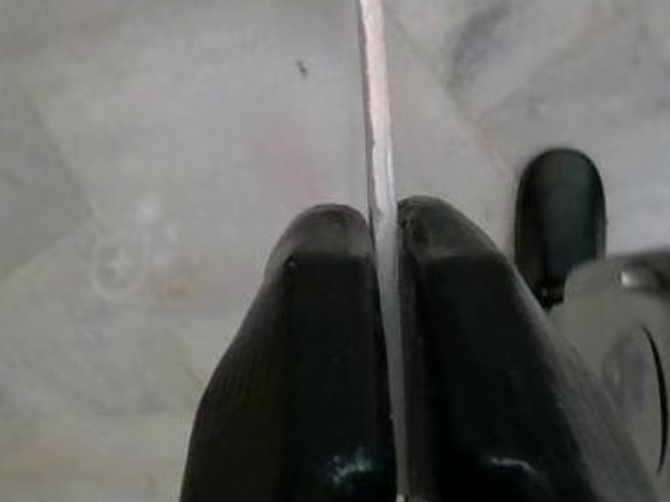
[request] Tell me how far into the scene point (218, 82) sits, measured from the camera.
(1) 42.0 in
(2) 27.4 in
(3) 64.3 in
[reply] 2
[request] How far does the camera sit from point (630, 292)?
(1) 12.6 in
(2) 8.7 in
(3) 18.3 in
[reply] 1
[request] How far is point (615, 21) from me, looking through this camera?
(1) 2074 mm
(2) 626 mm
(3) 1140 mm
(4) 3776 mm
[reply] 2
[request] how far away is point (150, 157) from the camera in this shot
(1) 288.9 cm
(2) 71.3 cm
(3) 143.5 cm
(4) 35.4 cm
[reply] 2
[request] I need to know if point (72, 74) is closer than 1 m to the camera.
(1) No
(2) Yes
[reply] 2
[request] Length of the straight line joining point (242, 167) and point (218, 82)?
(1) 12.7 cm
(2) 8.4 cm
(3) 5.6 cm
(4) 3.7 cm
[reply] 2
